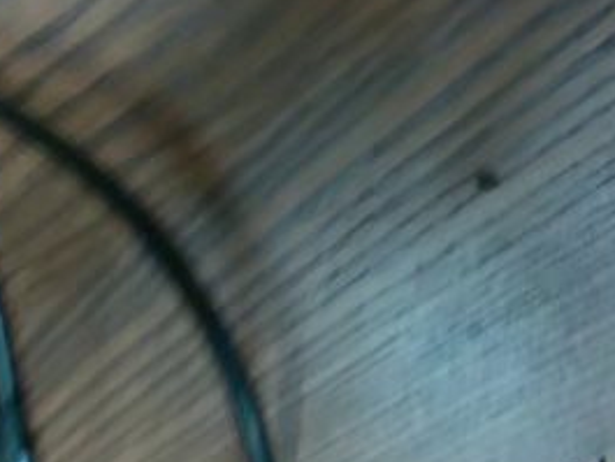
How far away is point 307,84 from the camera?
4.73 inches

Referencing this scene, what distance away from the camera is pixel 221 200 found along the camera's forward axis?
0.426ft

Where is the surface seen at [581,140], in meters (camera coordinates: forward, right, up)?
(0.123, 0.042, 0.014)

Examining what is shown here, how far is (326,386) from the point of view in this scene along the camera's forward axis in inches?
5.84

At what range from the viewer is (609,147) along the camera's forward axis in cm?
12.4

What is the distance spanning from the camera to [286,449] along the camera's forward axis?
15.7 centimetres

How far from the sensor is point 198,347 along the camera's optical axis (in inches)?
5.69

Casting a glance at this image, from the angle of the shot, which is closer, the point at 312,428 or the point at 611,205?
the point at 611,205

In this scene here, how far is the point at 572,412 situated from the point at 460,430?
21 millimetres

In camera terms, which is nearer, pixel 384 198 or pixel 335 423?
pixel 384 198

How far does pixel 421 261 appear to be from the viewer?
134 millimetres

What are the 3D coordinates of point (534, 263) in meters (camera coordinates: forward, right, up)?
(0.134, 0.038, -0.006)

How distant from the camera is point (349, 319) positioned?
0.141 m

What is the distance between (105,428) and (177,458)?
1.7 cm

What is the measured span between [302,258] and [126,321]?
3.7 cm

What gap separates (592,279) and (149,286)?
78mm

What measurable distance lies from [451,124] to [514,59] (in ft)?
0.042

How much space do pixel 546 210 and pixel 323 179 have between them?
0.037 m

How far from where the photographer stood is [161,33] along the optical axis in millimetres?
117

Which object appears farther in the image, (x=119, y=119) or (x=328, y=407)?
(x=328, y=407)

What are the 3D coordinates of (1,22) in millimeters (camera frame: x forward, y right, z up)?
(116, -48, 33)
